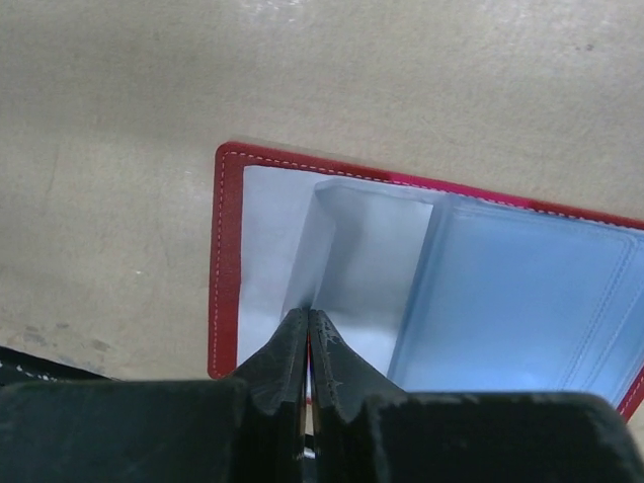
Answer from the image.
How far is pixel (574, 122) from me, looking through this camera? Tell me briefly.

About 12.8 cm.

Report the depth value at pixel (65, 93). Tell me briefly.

It's about 15.4 cm away.

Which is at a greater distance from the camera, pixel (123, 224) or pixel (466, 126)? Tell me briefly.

Looks like pixel (123, 224).

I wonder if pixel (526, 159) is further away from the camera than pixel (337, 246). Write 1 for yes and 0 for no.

0

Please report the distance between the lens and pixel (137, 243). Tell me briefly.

Maybe 17.3 cm.

